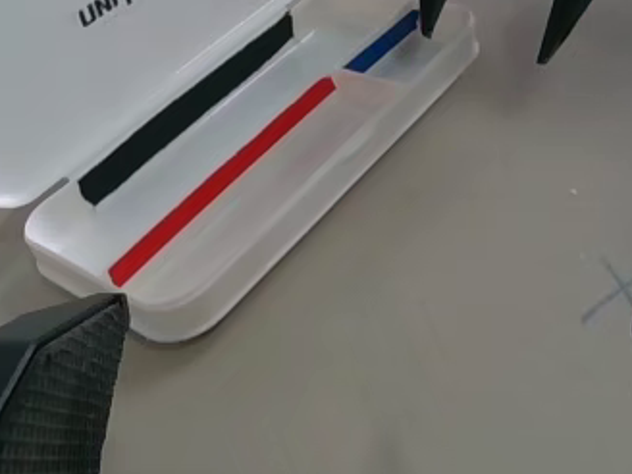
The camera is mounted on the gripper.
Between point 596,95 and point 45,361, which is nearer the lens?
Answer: point 45,361
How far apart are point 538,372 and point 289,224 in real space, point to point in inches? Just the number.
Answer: 3.9
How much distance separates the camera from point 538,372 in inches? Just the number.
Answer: 8.2
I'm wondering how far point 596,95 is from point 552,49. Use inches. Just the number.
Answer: 1.1
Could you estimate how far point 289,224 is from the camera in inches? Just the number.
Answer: 10.4
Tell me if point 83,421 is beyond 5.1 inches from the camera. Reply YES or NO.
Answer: NO
